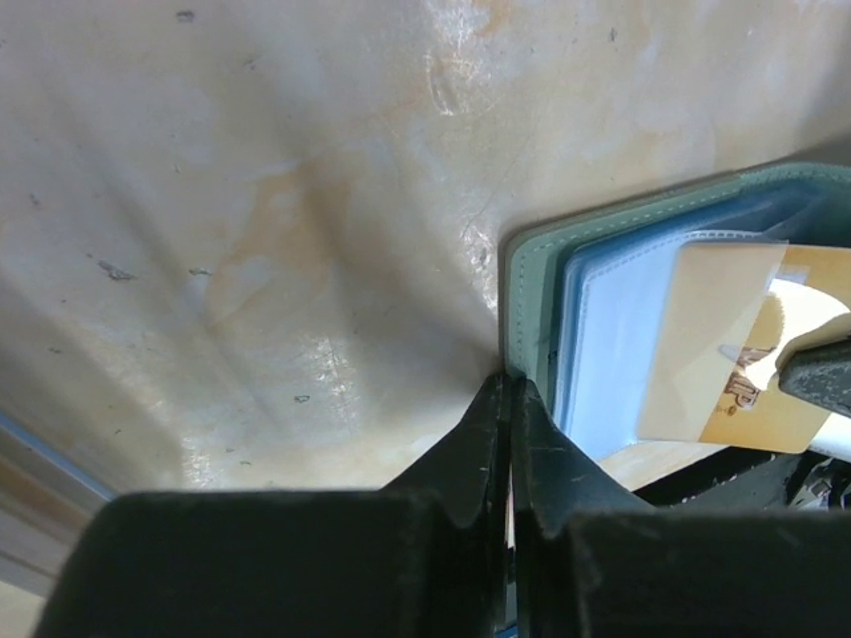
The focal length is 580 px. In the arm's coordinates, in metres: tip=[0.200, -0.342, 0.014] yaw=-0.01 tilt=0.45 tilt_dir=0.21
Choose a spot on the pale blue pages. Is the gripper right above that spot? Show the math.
Pale blue pages: at (608, 346)
Spot straight below the gripper: (502, 384)
Offset right in the image: about 0.025 m
Offset up in the image: about 0.012 m
Image right, in the arm's axes = (cos(yaw), sin(yaw)) = (cos(-0.01), sin(-0.01)) = (1.000, -0.010)
Image up, in the arm's axes = (-sin(yaw), cos(yaw)) = (0.010, 1.000)
Move = offset right * image right + offset up * image up = 0.025 * (1.000, -0.010) + 0.012 * (0.010, 1.000) = (0.025, 0.012) m
Target = tip + move = (0.200, -0.342) + (0.025, 0.012) = (0.225, -0.330) m
Distance to move = sqrt(0.025^2 + 0.012^2) = 0.028 m
Lined up (within 0.02 m)? 0.028 >= 0.02, so no
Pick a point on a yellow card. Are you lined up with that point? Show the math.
Yellow card: at (733, 340)
Spot straight below the gripper: (502, 384)
Offset right in the image: about 0.061 m
Offset up in the image: about 0.005 m
Image right, in the arm's axes = (cos(yaw), sin(yaw)) = (cos(-0.01), sin(-0.01)) = (1.000, -0.010)
Image up, in the arm's axes = (-sin(yaw), cos(yaw)) = (0.010, 1.000)
Move = offset right * image right + offset up * image up = 0.061 * (1.000, -0.010) + 0.005 * (0.010, 1.000) = (0.061, 0.004) m
Target = tip + move = (0.200, -0.342) + (0.061, 0.004) = (0.261, -0.338) m
Distance to move = sqrt(0.061^2 + 0.004^2) = 0.061 m
Lined up (within 0.02 m)? 0.061 >= 0.02, so no
